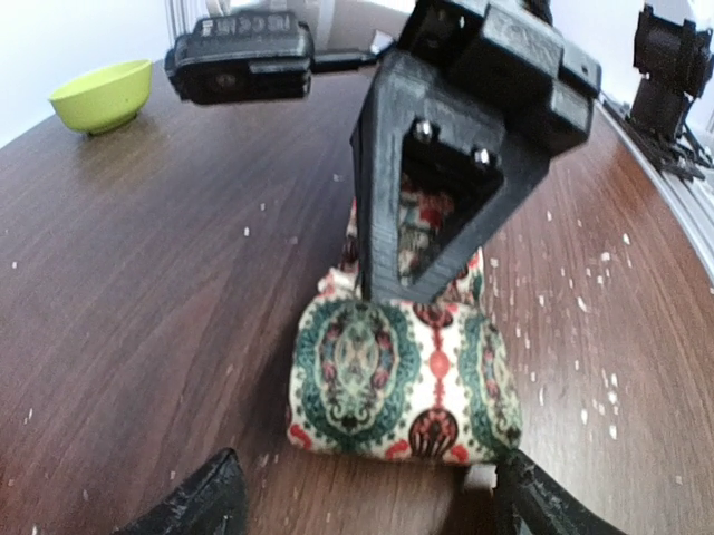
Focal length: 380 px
Would cropping away the left half of the photo leave the part of the green bowl located at (x=100, y=100) in it?
1) no 2) yes
1
Suppose the photo fades out column by column, beginning on the right. Is the green bowl located at (x=100, y=100) gone before the middle of the picture?
1) no 2) yes
1
